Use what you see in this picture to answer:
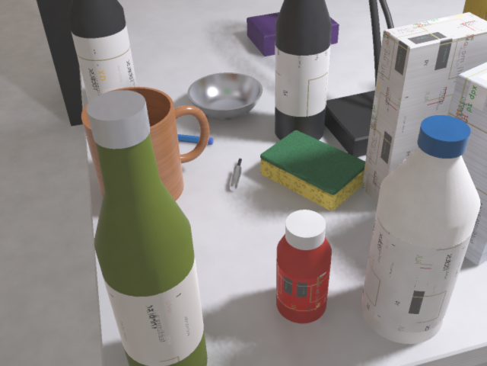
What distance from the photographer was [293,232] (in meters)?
0.40

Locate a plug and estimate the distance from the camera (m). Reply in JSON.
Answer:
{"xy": [236, 175], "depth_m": 0.587}

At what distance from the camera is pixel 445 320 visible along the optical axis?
0.45 meters

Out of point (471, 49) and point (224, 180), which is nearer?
point (471, 49)

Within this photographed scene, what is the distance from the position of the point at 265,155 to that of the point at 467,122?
0.706 ft

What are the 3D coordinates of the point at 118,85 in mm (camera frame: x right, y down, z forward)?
(-156, -121, 675)

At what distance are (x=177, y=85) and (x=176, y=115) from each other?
0.23m

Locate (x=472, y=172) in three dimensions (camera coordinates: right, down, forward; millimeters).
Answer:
(191, -9, 453)

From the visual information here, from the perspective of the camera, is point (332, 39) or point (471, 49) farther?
point (332, 39)

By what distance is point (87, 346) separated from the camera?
1.25 m

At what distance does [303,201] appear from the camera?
1.854 feet

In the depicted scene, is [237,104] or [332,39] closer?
[237,104]

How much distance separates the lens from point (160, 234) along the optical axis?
1.024 ft

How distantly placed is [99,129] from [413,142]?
0.33m

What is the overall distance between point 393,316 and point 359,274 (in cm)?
7.6

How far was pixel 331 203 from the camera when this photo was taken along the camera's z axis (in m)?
0.54

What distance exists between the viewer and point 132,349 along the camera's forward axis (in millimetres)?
371

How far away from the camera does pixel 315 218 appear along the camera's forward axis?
1.342ft
